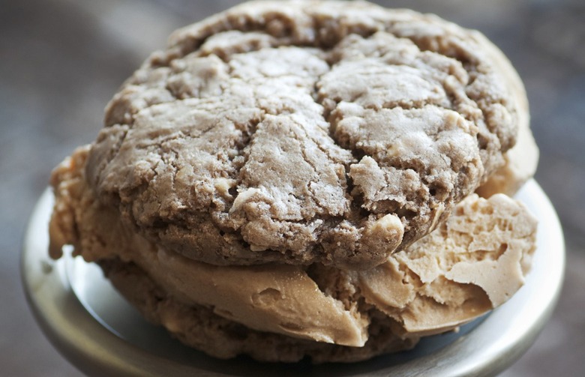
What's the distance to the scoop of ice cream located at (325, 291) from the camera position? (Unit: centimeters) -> 18.6 cm.
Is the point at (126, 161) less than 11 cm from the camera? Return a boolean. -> False
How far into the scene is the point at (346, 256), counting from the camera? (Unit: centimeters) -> 17.8 cm.
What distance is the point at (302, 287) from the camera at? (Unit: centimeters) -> 18.3 cm.
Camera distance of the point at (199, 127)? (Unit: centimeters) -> 19.1 cm.
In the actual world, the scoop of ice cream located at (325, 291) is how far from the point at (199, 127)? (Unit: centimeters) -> 3.7 cm.
